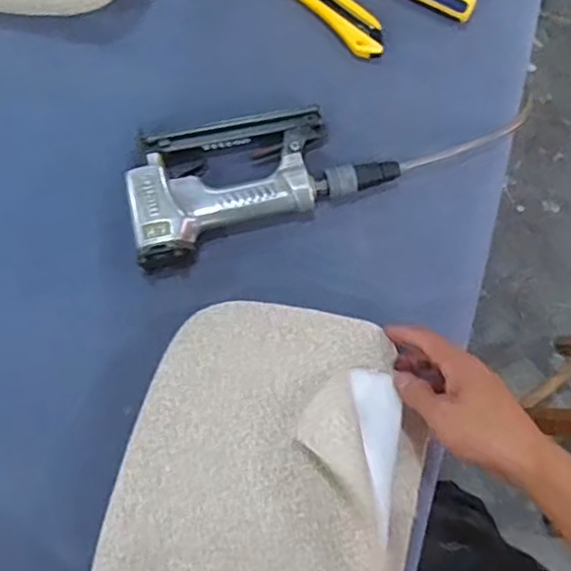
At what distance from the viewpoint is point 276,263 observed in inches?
22.83

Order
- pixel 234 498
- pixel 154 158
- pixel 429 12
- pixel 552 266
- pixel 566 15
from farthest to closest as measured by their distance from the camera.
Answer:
pixel 566 15 > pixel 552 266 > pixel 429 12 > pixel 154 158 > pixel 234 498

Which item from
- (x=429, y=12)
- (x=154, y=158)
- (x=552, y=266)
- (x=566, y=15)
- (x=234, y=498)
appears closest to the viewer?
(x=234, y=498)

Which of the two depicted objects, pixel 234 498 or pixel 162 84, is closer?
pixel 234 498

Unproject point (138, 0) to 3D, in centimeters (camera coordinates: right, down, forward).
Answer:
(-15.6, -30.1, 64.7)

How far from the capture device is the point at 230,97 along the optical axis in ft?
2.099

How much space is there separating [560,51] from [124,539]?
58.83 inches

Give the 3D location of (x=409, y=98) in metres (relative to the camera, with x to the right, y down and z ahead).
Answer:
(0.128, -0.193, 0.634)

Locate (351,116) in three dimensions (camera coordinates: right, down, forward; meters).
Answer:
(0.069, -0.176, 0.637)

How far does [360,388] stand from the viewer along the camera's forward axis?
51.0 cm

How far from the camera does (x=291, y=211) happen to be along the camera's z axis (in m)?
0.576

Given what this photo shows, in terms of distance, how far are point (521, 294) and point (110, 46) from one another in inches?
40.77

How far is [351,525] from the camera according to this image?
1.537ft

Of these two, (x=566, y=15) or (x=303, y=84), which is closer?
(x=303, y=84)

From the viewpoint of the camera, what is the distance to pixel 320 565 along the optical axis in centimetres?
46.3

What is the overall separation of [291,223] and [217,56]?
0.205 meters

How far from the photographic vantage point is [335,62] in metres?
0.634

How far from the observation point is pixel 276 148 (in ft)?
1.934

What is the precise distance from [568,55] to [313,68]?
111.8cm

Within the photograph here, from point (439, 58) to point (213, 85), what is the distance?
23.7 cm

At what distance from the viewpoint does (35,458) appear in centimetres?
55.4

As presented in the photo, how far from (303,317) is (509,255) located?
97.2 cm

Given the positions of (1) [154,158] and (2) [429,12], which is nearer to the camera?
(1) [154,158]
